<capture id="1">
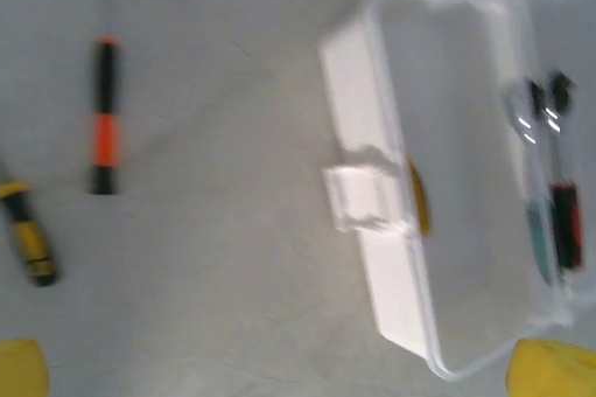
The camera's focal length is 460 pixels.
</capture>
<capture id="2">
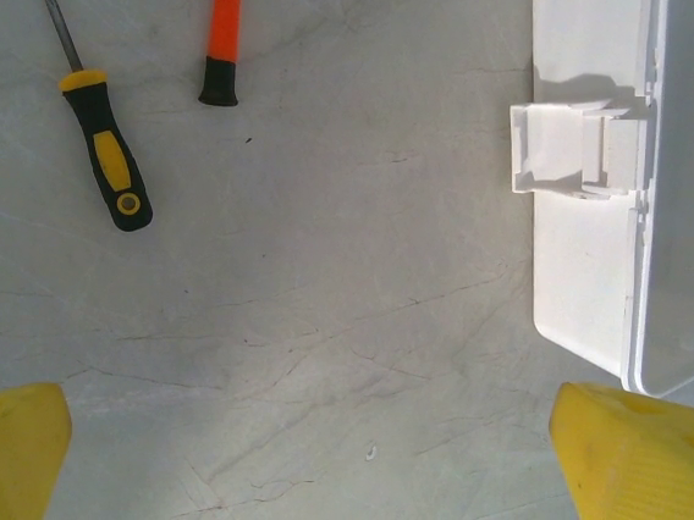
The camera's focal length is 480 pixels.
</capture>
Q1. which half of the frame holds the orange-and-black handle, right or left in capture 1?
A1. left

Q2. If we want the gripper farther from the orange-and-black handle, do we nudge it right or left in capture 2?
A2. right

